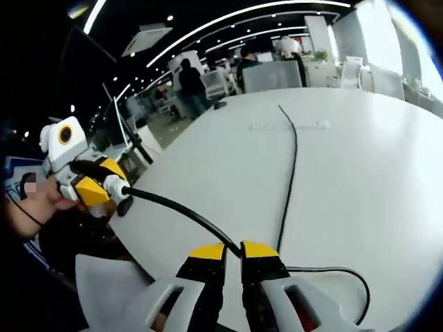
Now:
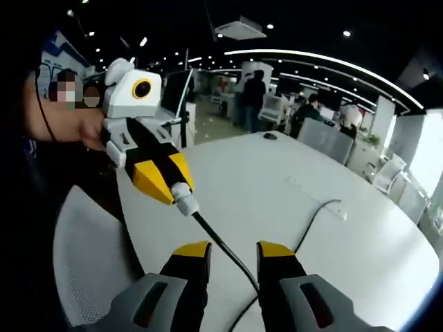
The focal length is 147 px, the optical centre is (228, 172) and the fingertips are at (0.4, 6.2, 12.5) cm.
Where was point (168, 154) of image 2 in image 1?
[99, 164]
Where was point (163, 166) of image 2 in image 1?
[95, 174]
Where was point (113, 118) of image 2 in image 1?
[59, 170]
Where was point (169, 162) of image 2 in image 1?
[100, 169]
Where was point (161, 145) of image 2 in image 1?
[95, 162]
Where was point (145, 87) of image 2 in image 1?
[67, 132]
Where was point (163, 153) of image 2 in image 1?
[96, 166]
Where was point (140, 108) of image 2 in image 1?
[73, 149]
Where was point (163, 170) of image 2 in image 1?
[95, 177]
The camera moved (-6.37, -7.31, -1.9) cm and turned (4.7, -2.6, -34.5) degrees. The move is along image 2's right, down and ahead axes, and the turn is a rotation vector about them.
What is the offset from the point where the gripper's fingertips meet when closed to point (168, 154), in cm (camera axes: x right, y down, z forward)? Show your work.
Match in image 1: (99, 164)
Lens distortion: too large to triangulate
Depth ≈ 14.6 cm
Right of the camera ≈ -6.3 cm
Down from the camera ≈ -1.9 cm
Offset = (right, down, depth) − fingertips = (-6.3, -1.9, 14.6) − (0.4, 6.2, 12.5) = (-6.7, -8.1, 2.1) cm
Is that point where the fingertips would close? no
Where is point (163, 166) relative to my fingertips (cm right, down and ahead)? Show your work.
Match in image 1: (95, 174)
Lens distortion: too large to triangulate
Depth ≈ 13.9 cm
Right of the camera ≈ -6.6 cm
Down from the camera ≈ -0.6 cm
Offset = (right, down, depth) − fingertips = (-6.6, -0.6, 13.9) − (0.4, 6.2, 12.5) = (-7.0, -6.8, 1.4) cm
Is that point where the fingertips would close? no
